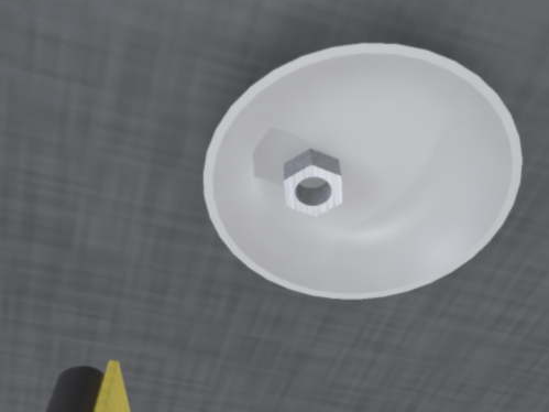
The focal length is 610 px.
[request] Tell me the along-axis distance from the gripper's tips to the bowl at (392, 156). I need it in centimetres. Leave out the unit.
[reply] 10.8
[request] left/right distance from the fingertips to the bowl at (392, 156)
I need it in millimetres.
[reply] 27 right
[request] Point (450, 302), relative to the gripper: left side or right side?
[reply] right
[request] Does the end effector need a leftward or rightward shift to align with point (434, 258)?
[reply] right
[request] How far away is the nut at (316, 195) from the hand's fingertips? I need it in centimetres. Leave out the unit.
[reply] 10.9
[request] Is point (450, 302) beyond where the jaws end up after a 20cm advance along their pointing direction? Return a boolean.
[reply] false
